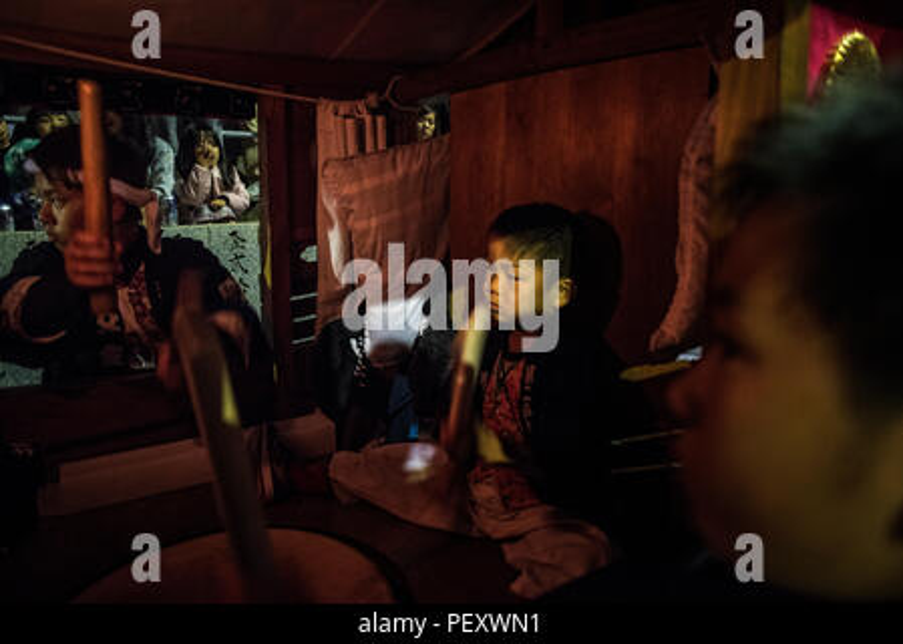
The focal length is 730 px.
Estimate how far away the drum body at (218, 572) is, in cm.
76.1
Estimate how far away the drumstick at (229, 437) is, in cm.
48.9
